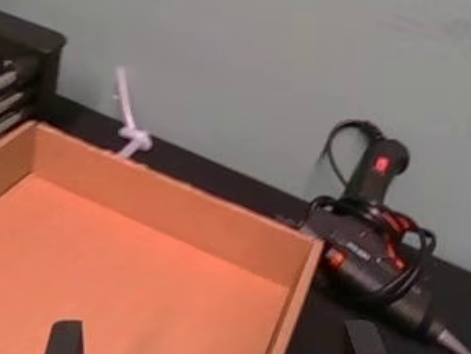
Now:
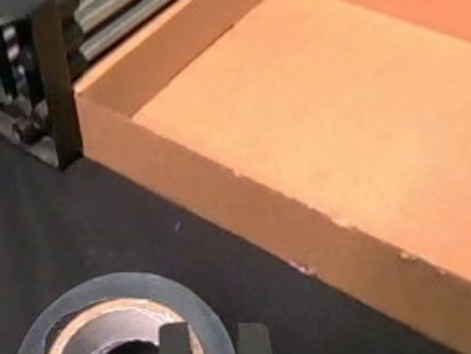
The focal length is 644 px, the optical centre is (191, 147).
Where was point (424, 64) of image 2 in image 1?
[147, 268]
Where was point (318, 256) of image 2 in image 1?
out of view
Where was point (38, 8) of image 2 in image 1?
out of view
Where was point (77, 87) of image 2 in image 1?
out of view
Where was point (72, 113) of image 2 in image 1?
out of view
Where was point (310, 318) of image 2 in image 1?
out of view
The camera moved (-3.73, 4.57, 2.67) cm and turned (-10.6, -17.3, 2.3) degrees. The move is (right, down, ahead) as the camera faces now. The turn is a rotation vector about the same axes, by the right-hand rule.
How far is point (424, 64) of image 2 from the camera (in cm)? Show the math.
In image 1: (147, 268)
Lens distortion: small
Corrected for the turn = (147, 268) rotated by (10.6, 17.3, -2.3) degrees = (346, 146)
Shift in y = 146 - 64 = 82 px
Pixels from centre = 146 - 147 = -1 px
Depth = (focal length * move down - pixels from centre * move ahead) / shift = (644 * 4.57 - (-1) * 2.67) / 82 = (2943.08 - (-2.67)) / 82 = 2945.75 / 82 = 35.9 cm
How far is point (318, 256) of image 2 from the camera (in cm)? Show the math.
In image 1: out of view, so can't triangulate
Estimated depth ~ 24.3 cm
